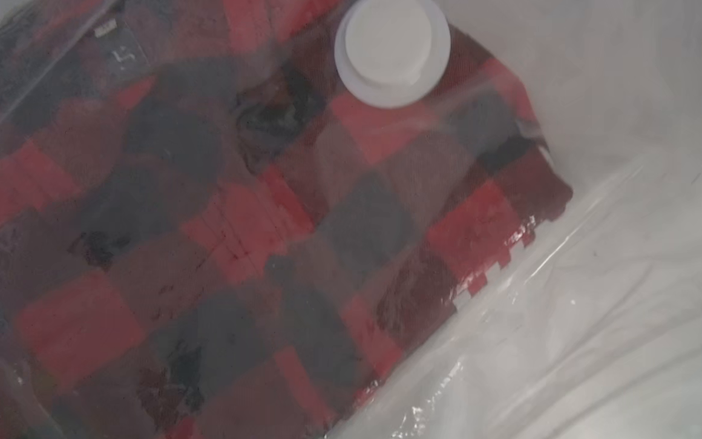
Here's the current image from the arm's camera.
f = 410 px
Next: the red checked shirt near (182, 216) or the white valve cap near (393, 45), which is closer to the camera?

The white valve cap.

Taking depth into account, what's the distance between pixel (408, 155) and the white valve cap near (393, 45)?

Approximately 4.2 cm.

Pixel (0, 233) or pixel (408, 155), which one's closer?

Pixel (408, 155).

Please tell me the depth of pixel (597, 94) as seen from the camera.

Approximately 18.6 cm.

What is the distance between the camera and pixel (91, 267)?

Approximately 20.5 cm.

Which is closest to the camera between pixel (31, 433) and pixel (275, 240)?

Pixel (275, 240).

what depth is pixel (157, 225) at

Approximately 19.7 cm.

